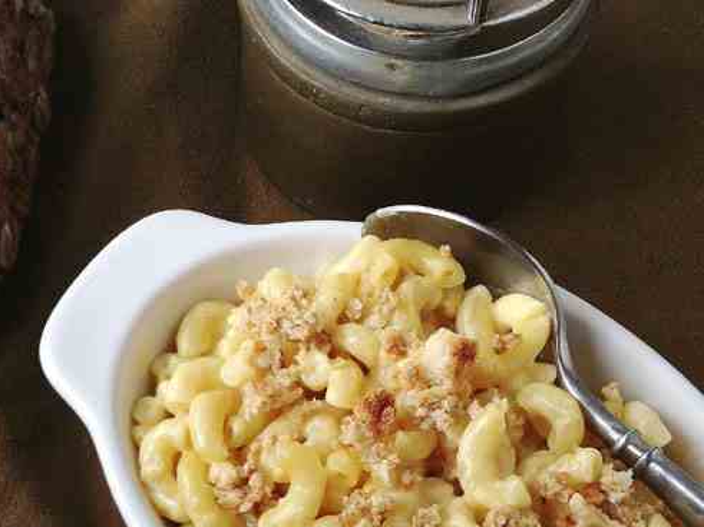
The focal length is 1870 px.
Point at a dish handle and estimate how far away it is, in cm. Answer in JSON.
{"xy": [118, 305], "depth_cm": 44.0}
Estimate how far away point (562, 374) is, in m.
0.436
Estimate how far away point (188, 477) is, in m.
0.421
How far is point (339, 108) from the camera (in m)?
0.475
